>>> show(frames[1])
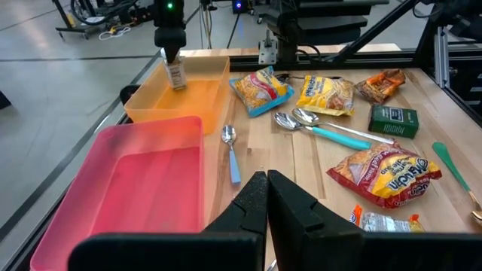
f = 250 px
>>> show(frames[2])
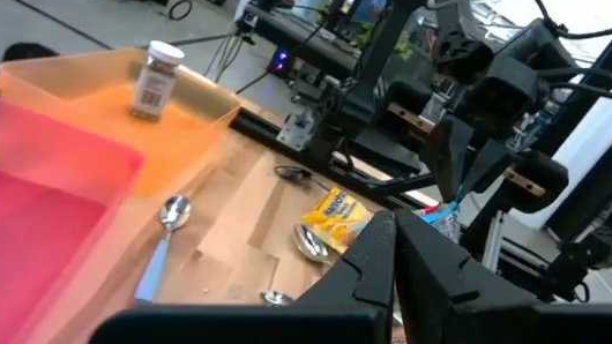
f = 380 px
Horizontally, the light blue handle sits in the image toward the left.
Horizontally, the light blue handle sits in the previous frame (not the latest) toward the right.
